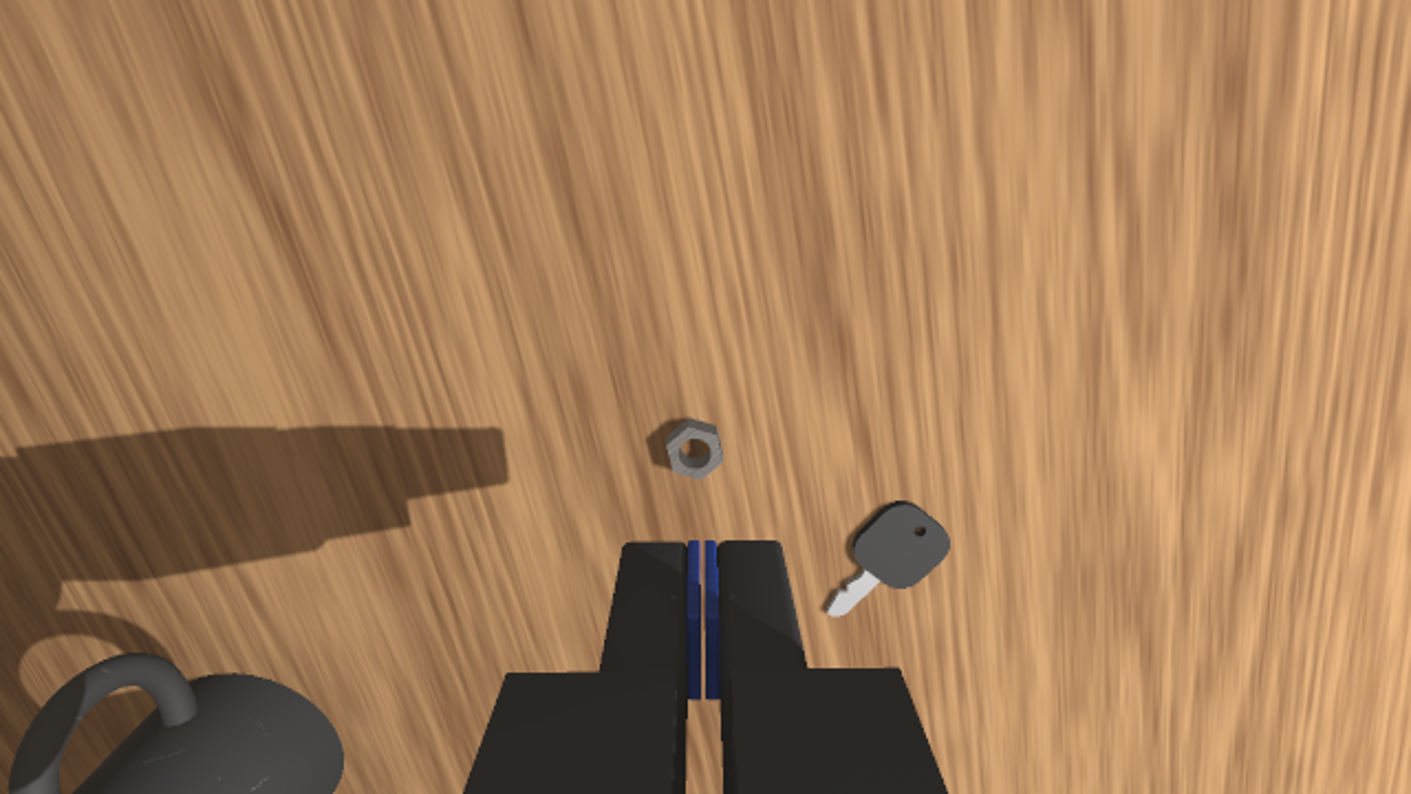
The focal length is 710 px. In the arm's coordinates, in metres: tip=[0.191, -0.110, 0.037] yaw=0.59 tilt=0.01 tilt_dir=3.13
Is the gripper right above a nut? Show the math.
Nut: pixel (691, 464)
Going straight down, the gripper lands at: (703, 432)
Error right in the picture ≈ -0.004 m
Error up in the picture ≈ -0.012 m
Picture right, in the arm's axes = (cos(yaw), sin(yaw)) = (cos(0.59), sin(0.59)) = (0.831, 0.556)
Picture up, in the arm's axes = (-sin(yaw), cos(yaw)) = (-0.556, 0.831)
Move = error right × picture right + error up × picture up = -0.004 × (0.831, 0.556) + (-0.012) × (-0.556, 0.831) = (0.003, -0.012) m
Goal = tip + move = (0.191, -0.110) + (0.003, -0.012) = (0.194, -0.122) m
Length of the move = √(0.003² + (-0.012)²) = 0.012 m
Lined up (within 0.02 m)? 0.012 < 0.02, so yes
